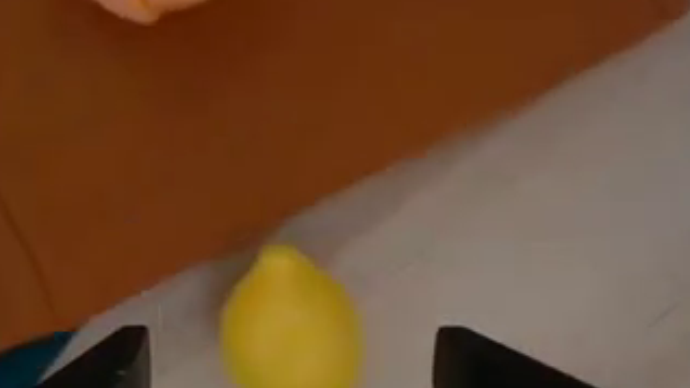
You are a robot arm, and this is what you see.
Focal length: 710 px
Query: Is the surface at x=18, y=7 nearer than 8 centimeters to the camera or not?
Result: No.
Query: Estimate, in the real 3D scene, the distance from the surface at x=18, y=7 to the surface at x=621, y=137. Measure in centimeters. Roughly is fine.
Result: 20 centimeters.
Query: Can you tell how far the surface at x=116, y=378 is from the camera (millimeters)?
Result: 80 millimeters.
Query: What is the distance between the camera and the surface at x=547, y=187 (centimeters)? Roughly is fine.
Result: 26 centimeters.
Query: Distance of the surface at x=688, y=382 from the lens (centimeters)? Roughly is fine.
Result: 29 centimeters.
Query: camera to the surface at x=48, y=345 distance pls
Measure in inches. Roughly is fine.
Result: 8 inches.
